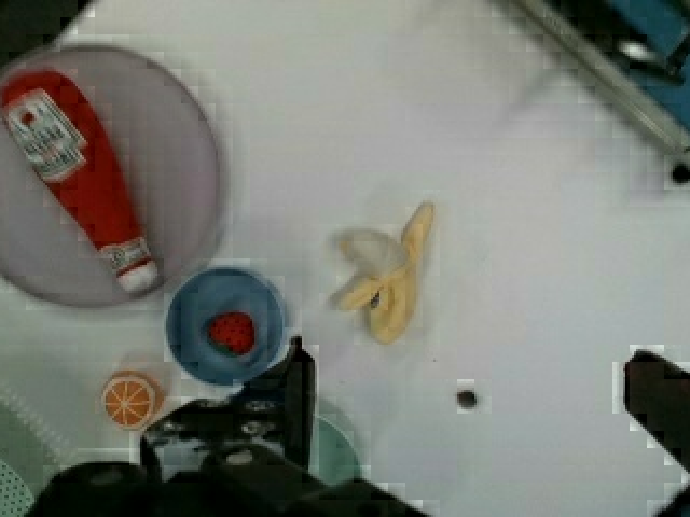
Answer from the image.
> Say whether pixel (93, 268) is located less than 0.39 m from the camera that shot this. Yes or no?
No
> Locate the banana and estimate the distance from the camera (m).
(389, 274), 0.602 m
